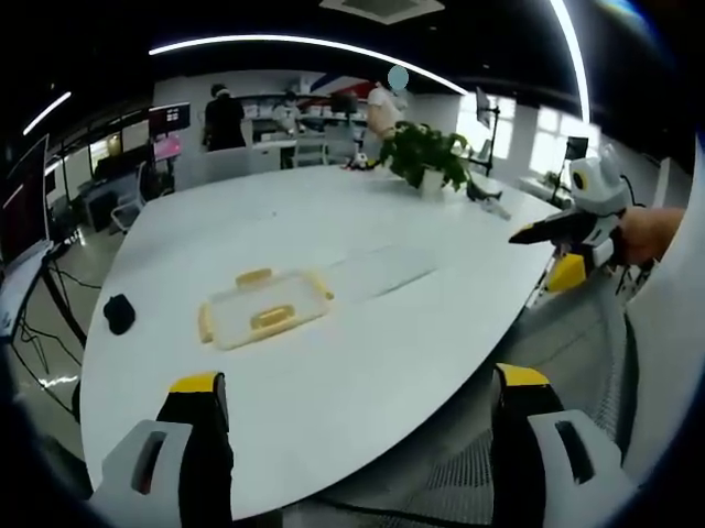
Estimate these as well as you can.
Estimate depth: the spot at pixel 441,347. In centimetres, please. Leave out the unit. 28.5
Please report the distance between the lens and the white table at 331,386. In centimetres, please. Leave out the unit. 23.1
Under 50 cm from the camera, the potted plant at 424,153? no
